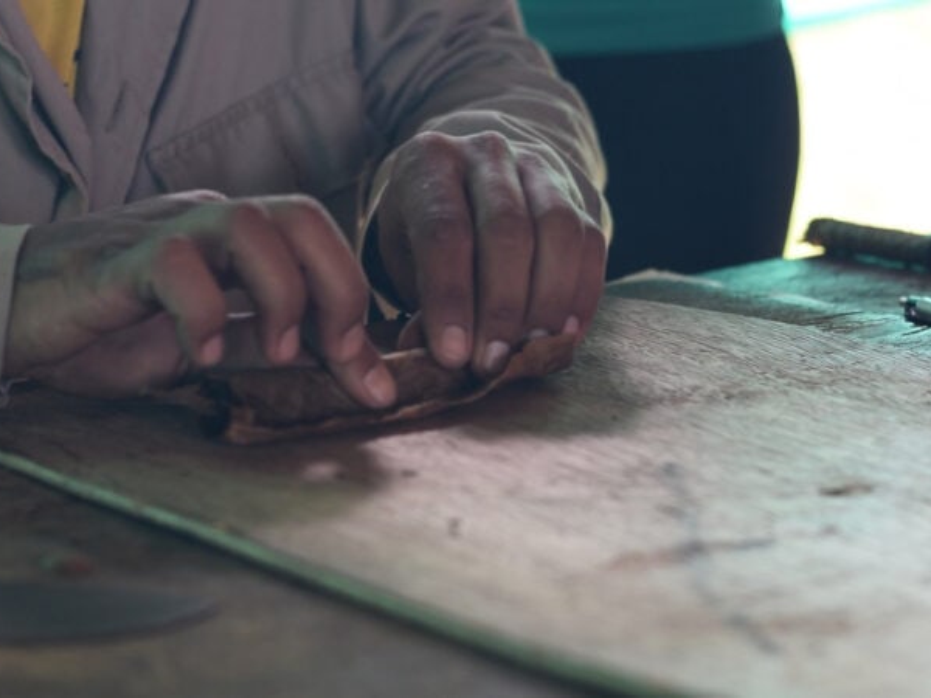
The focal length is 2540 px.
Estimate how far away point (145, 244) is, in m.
1.042
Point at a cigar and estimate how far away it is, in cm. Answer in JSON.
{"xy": [880, 244], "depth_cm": 142.2}
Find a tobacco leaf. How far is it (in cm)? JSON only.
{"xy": [337, 410], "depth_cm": 105.6}
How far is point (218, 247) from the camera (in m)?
1.048
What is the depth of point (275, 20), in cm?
138.9
